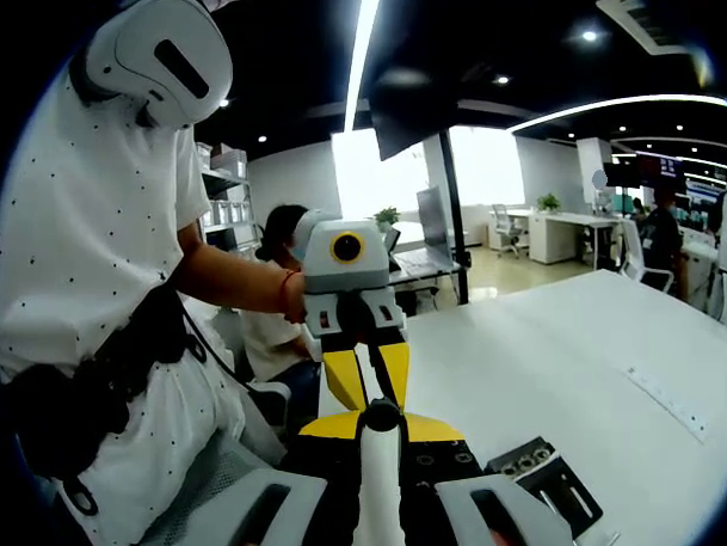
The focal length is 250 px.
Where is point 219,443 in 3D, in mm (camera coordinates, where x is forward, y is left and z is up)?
(193, 159, -179)

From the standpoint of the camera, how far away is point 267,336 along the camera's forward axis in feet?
2.795

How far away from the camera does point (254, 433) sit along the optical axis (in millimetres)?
286

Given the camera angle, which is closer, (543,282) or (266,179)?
(543,282)

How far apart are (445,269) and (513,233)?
3817 millimetres

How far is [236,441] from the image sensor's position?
0.217 meters

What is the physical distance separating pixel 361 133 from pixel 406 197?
150.0 centimetres

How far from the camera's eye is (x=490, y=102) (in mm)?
3018

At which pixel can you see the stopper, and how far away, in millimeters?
(380, 412), 111 millimeters

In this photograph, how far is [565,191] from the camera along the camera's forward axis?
4.223 m

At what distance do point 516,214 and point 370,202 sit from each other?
8.441 ft

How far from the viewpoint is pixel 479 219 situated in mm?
4562

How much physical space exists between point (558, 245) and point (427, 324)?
368.2 cm

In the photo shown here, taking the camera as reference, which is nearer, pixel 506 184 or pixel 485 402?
pixel 485 402

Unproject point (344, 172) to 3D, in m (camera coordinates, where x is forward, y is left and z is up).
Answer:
(4.341, 0.355, 1.823)

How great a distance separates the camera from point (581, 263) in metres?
2.926

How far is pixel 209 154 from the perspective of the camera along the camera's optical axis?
181.5cm

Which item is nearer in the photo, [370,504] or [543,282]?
[370,504]
